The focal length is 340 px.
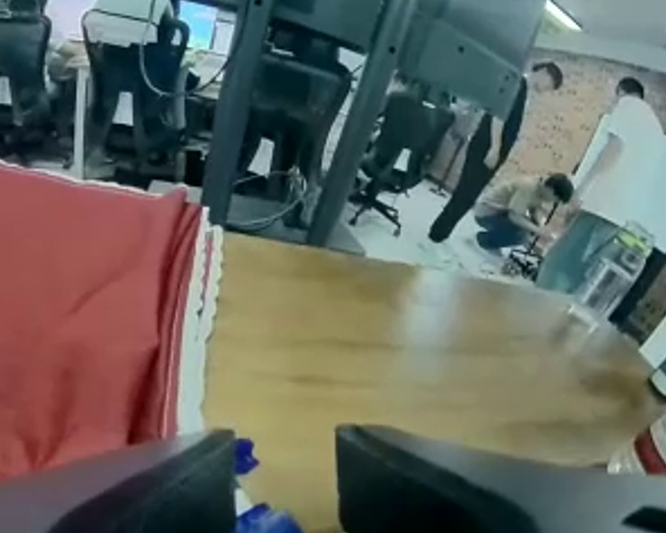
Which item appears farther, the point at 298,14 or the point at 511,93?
the point at 511,93

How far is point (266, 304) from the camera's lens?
27.2cm

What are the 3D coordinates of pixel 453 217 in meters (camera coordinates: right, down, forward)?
(0.982, -0.397, 2.744)

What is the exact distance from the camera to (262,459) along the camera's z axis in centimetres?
16.4

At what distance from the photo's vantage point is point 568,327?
18.75 inches

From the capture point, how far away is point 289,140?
1.340 metres

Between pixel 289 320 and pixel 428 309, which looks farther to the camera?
pixel 428 309

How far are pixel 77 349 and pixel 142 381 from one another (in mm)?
43

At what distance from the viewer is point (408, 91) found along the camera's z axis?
2.230 meters

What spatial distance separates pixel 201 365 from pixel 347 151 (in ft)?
1.546

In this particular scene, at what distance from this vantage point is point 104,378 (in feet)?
0.481

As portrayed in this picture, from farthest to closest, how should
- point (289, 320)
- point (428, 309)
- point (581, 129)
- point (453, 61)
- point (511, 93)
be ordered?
point (581, 129), point (511, 93), point (453, 61), point (428, 309), point (289, 320)

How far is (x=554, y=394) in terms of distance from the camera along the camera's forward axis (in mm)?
312

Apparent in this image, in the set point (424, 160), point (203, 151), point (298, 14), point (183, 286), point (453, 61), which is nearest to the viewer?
point (183, 286)

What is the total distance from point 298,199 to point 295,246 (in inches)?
14.00

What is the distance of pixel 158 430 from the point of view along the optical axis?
0.140 m

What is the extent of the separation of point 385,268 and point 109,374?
12.60 inches

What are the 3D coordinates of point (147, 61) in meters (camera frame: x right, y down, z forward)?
(-0.813, -0.934, 1.255)

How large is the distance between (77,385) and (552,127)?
5.016 metres

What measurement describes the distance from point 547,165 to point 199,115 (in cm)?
407.5

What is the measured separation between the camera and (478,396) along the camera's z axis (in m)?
0.271

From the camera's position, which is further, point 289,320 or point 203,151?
point 203,151

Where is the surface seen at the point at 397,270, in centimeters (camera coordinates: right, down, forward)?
(7.8, 0.6, 41.6)
